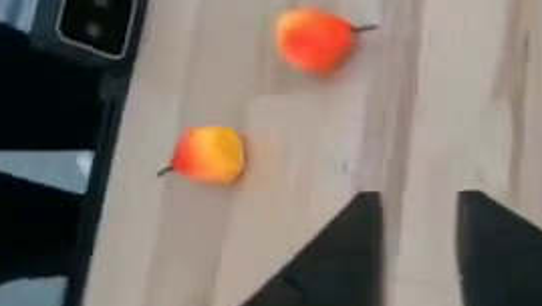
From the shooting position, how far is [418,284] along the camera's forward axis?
0.254 meters

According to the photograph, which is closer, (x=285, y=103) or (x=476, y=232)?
(x=476, y=232)

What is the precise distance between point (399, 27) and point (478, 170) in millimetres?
76

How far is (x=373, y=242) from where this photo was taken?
86 millimetres

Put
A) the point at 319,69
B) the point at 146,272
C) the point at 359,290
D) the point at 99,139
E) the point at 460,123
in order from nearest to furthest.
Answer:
the point at 359,290 < the point at 460,123 < the point at 319,69 < the point at 146,272 < the point at 99,139

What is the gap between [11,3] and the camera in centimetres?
215.7

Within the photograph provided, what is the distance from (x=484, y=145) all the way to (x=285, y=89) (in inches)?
4.18

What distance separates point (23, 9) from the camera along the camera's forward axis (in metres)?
2.105

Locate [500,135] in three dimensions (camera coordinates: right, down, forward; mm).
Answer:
(90, -7, 245)

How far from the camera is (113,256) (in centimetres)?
36.4

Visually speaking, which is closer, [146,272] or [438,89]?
[438,89]

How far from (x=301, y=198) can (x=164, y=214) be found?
86mm

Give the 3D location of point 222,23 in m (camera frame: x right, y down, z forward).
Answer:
(-0.025, -0.070, 0.352)

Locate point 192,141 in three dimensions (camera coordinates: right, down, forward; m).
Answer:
(-0.035, -0.006, 0.310)

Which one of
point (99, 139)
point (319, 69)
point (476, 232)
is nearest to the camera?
point (476, 232)

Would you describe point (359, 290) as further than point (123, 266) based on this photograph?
No

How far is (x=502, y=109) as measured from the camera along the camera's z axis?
0.808 feet

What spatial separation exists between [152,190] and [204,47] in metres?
0.081

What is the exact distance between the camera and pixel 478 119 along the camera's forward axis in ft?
0.826

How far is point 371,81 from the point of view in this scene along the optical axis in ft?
0.940

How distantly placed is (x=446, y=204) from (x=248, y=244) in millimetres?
100

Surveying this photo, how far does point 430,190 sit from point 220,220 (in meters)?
0.111

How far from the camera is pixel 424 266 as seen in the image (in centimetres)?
25.4
